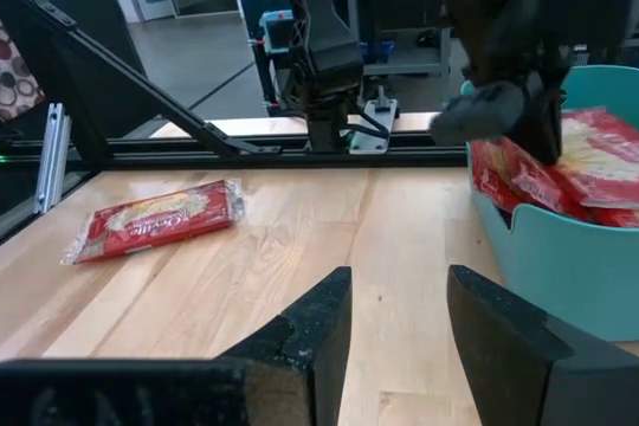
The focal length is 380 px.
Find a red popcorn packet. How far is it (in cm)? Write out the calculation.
Location: (144, 224)
Opposite edges: (73, 242), (242, 198)
Span in the image = sqrt((242 - 73)^2 + (242 - 198)^2) = 175 px
Actual span: about 19.4 cm
Distance = focal length * actual span / span in the image = 380 * 19.4 / 175 = 42.1 cm
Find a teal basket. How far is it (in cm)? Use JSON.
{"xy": [574, 262], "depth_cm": 22.5}
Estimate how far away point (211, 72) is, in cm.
370.2
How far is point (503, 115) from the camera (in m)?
0.228
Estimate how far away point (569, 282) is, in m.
0.239
